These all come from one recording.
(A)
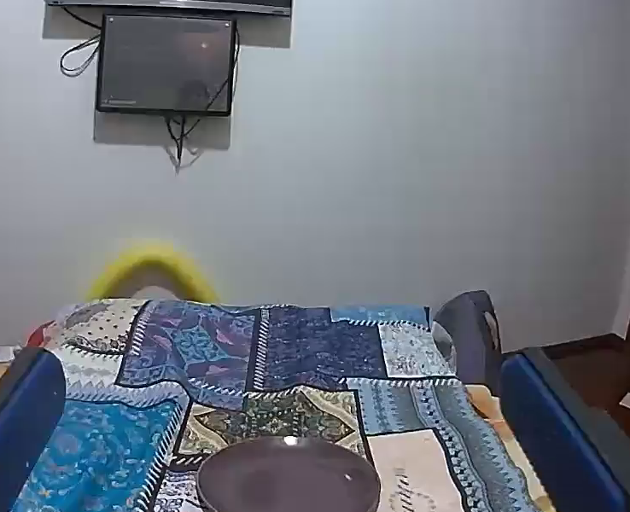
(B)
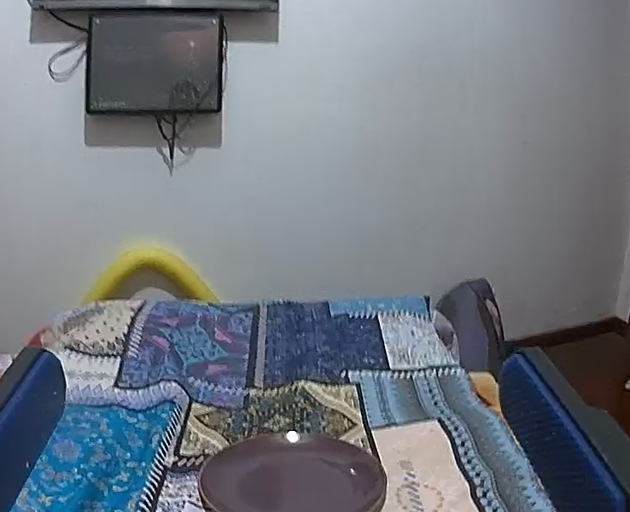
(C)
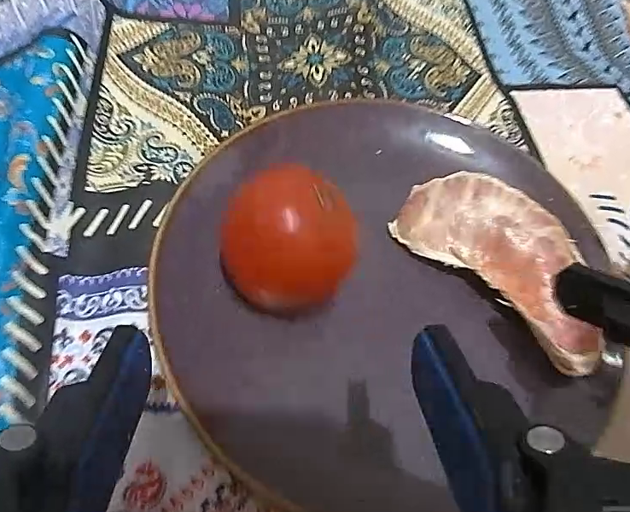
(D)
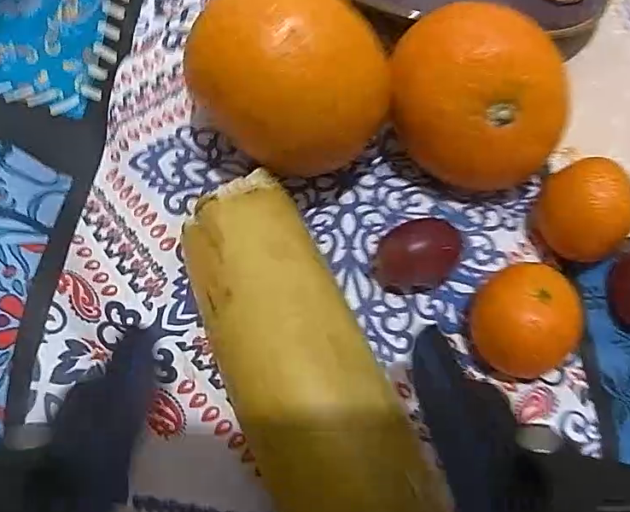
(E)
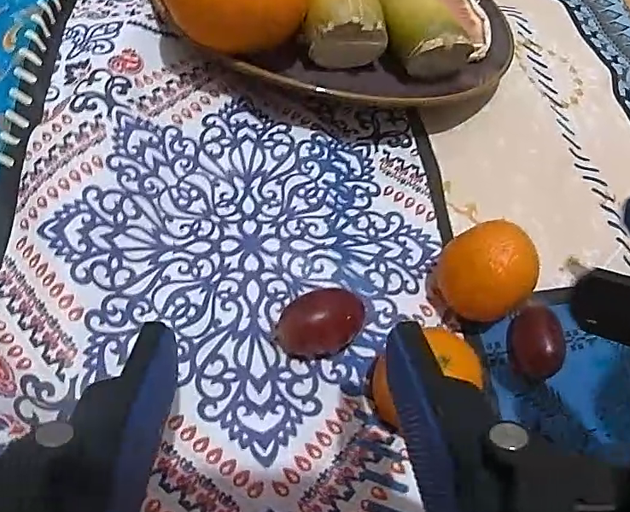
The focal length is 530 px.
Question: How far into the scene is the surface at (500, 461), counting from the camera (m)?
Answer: 0.07m

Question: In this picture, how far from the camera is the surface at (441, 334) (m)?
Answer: 0.16m

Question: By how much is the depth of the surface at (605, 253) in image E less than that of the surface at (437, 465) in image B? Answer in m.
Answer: 0.35m

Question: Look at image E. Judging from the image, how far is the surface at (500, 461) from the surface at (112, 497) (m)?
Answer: 0.06m

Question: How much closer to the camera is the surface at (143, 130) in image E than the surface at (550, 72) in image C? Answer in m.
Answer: 0.12m

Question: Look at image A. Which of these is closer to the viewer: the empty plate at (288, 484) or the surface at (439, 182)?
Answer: The empty plate at (288, 484)

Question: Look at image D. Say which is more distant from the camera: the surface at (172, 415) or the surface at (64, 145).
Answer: The surface at (64, 145)

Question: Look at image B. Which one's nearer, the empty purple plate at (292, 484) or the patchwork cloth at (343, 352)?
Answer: The empty purple plate

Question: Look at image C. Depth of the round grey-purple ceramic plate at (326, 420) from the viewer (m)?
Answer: 0.17m

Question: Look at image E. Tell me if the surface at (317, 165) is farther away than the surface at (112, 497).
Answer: Yes

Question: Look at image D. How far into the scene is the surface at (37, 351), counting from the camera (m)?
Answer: 0.12m

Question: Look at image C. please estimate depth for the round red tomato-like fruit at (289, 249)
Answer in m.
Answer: 0.17m

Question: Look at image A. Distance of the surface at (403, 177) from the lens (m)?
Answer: 1.73m

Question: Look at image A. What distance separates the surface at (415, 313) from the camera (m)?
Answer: 0.98m

